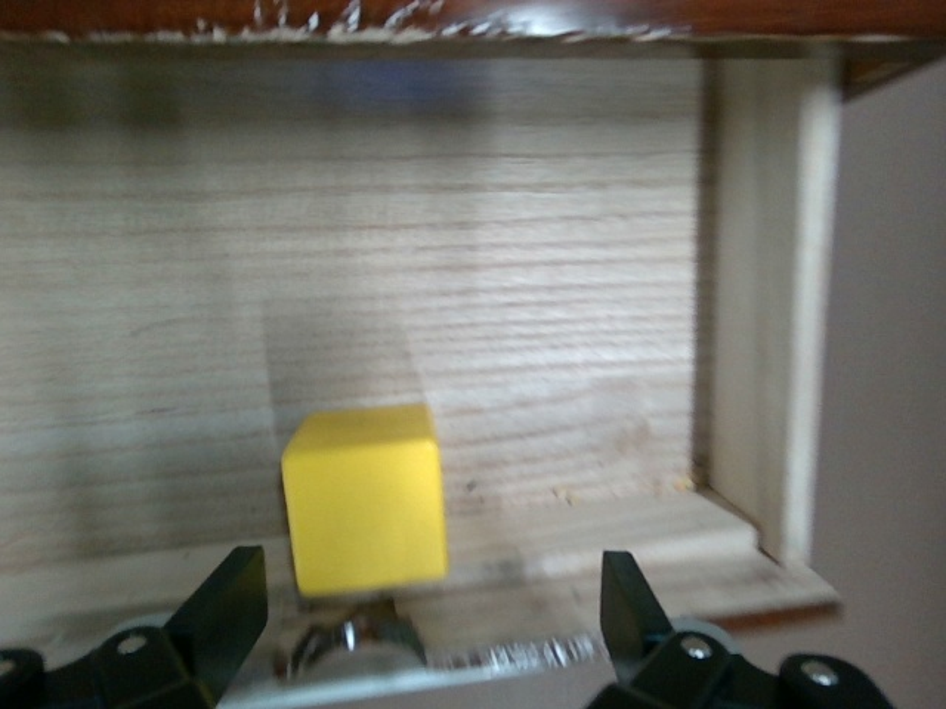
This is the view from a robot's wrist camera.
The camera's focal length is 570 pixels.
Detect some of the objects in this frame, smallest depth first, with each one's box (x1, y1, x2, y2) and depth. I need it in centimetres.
- yellow cube: [282, 405, 448, 595], 17.3 cm
- wooden drawer: [0, 44, 840, 706], 23.2 cm

